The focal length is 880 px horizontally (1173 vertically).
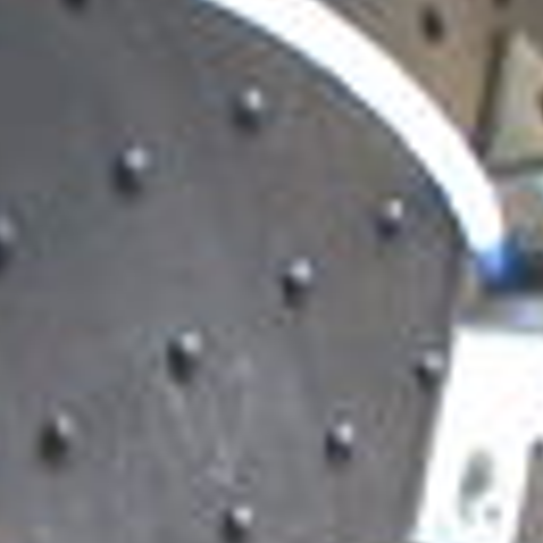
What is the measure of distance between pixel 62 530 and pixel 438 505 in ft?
0.255

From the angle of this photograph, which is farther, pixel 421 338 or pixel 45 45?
pixel 421 338

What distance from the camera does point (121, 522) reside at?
0.455 feet

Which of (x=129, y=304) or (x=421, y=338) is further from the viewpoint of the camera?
(x=421, y=338)

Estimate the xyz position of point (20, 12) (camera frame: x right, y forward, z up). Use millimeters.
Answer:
(-40, 133, 31)

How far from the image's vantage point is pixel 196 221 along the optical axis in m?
0.149

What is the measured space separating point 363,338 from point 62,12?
72 millimetres

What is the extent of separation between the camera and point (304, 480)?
6.23 inches

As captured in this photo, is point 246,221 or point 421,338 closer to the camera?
point 246,221

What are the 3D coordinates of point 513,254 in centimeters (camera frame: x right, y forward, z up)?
(4.0, 14.3, 0.2)

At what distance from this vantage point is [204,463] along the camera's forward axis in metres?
0.148

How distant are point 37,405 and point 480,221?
0.242 ft

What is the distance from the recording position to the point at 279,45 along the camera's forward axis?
160 millimetres

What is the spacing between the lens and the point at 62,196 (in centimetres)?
13.6

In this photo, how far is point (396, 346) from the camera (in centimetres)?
17.2

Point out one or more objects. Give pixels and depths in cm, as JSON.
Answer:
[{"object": "clip", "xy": [480, 480], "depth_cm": 17.9}]

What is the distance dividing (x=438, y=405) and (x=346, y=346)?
2.4cm

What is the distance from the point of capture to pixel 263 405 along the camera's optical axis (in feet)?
0.506
